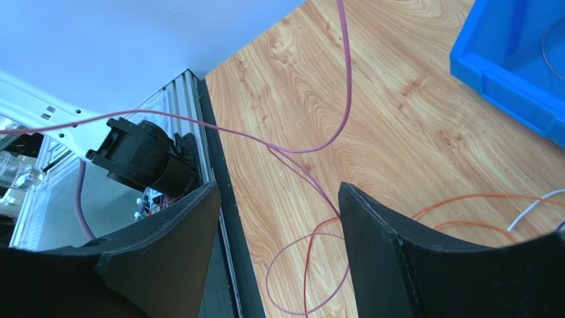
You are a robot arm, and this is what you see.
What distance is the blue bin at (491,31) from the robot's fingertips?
282mm away.
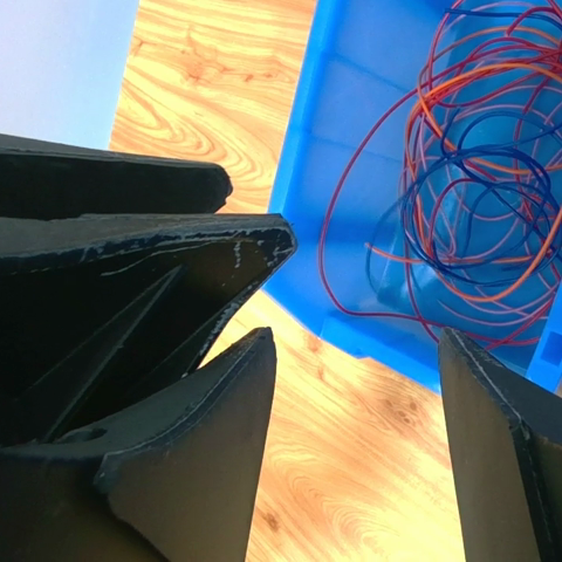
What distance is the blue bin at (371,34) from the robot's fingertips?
165mm away.
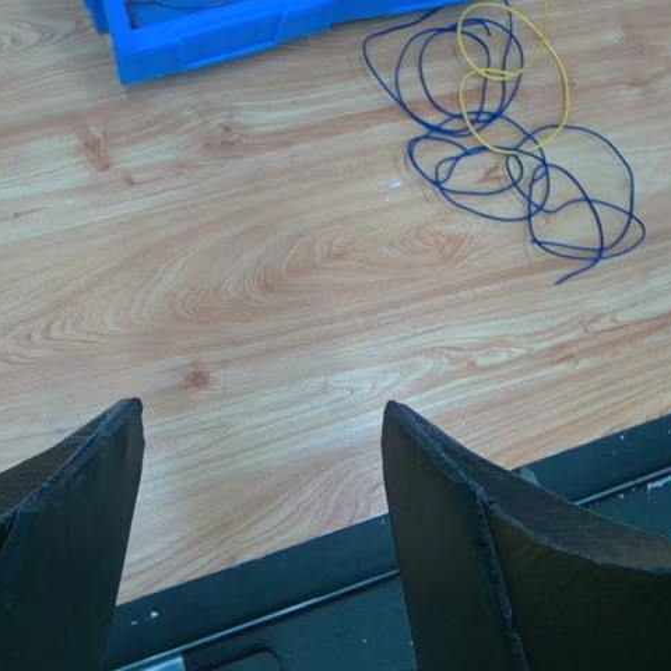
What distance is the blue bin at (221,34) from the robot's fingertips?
320mm away.
